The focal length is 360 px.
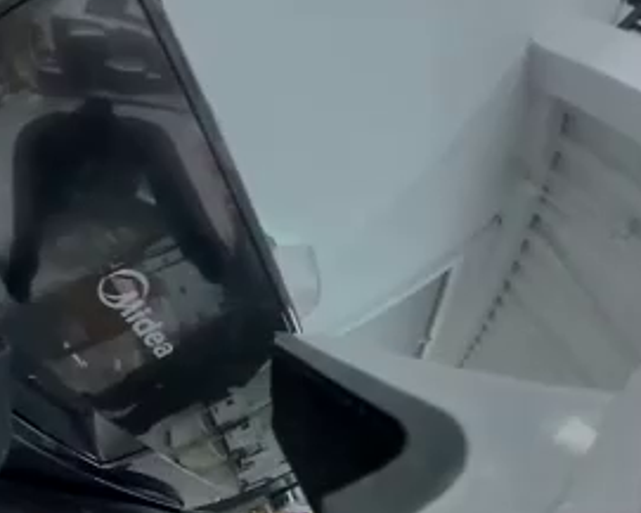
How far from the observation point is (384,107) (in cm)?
118.3

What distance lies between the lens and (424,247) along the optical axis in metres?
2.037

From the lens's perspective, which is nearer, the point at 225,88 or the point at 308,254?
the point at 308,254

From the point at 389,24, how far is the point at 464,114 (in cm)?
63.0

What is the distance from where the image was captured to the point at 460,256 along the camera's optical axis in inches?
92.93

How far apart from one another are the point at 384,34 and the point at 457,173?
0.896 m

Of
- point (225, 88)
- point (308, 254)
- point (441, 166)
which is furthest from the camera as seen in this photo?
point (441, 166)

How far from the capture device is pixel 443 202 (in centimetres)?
182.7

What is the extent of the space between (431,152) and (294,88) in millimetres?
763

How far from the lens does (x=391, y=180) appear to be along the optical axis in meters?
1.474

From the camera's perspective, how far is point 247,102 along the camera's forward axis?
2.901 ft

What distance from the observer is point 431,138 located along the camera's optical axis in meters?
1.441

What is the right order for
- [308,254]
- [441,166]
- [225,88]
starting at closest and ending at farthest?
[308,254], [225,88], [441,166]

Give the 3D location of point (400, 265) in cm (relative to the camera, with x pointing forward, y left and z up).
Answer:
(203.1, -41.8, -5.3)

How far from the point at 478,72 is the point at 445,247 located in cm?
104.0

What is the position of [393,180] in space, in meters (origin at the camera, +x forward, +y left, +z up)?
(1.482, -0.296, 0.286)

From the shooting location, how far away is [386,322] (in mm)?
3010

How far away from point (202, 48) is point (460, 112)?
1.107 metres

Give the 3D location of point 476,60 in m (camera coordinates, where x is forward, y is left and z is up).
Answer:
(1.308, -0.643, 0.684)

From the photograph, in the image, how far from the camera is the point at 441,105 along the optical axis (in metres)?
1.349

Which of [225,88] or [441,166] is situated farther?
[441,166]

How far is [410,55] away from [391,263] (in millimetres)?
1069

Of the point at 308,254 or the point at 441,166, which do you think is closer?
the point at 308,254
